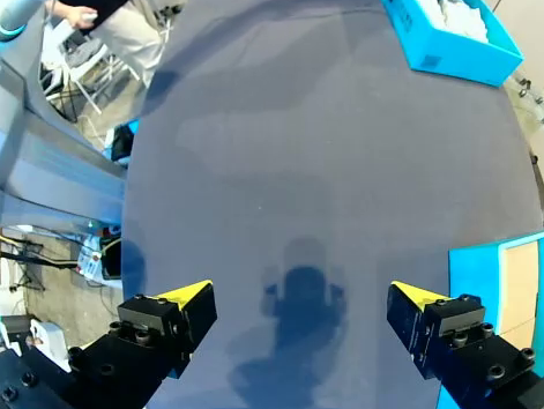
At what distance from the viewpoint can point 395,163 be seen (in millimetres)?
396

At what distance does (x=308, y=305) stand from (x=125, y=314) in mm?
347

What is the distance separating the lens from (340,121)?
42.6 cm

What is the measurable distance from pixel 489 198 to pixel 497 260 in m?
0.219

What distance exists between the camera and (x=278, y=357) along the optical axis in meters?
0.362

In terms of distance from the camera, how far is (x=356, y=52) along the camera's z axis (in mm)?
455

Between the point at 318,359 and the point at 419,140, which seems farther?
the point at 419,140

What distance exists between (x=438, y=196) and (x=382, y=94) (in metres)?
0.238

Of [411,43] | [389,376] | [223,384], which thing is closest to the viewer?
[389,376]

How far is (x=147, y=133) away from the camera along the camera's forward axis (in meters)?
0.485

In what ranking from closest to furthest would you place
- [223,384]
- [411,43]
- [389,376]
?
[389,376] → [223,384] → [411,43]

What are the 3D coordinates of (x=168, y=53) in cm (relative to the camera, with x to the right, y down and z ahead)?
(-30.3, -40.9, 53.6)

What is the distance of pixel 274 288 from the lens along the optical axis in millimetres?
387

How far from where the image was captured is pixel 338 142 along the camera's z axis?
1.373 ft

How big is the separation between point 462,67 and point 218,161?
594 mm

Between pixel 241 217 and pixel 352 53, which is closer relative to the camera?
pixel 241 217

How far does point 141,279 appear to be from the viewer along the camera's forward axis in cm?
42.3

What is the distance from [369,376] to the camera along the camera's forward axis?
330 millimetres

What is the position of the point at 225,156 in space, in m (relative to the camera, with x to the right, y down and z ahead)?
(-0.087, -0.089, 0.444)

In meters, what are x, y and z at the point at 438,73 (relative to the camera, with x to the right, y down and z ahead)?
(0.386, -0.315, 0.416)

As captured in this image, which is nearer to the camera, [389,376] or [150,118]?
[389,376]

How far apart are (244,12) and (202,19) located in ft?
0.430

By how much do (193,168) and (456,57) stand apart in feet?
2.019
